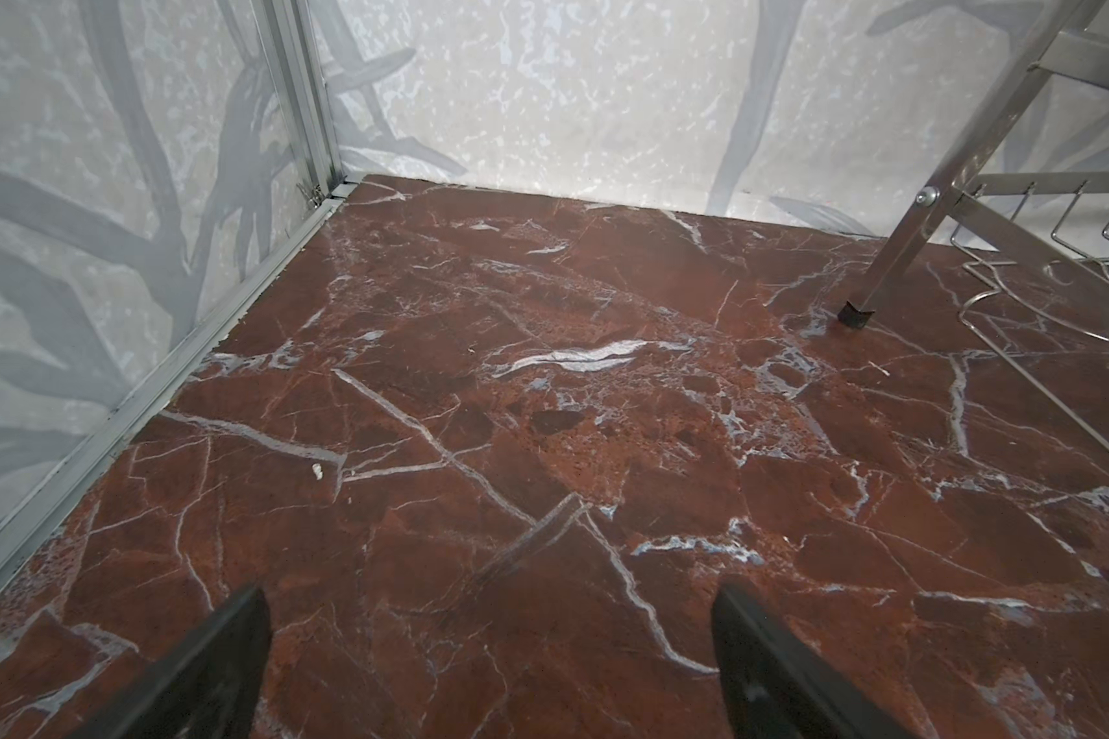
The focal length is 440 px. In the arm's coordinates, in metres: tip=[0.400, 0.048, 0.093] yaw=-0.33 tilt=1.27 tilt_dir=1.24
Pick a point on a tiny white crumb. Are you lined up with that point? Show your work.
Tiny white crumb: at (316, 471)
Going straight down, the gripper lands at: (489, 706)
Error right in the image ≈ -0.083 m
Error up in the image ≈ 0.087 m
Image right, in the arm's axes = (cos(yaw), sin(yaw)) = (cos(-0.33), sin(-0.33)) = (0.946, -0.324)
Image up, in the arm's axes = (-sin(yaw), cos(yaw)) = (0.324, 0.946)
Move = error right * image right + error up * image up = -0.083 * (0.946, -0.324) + 0.087 * (0.324, 0.946) = (-0.050, 0.109) m
Goal = tip + move = (0.400, 0.048) + (-0.050, 0.109) = (0.350, 0.157) m
Length of the move = sqrt((-0.050)^2 + 0.109^2) = 0.120 m
Lined up (within 0.02 m)? 0.120 >= 0.02, so no
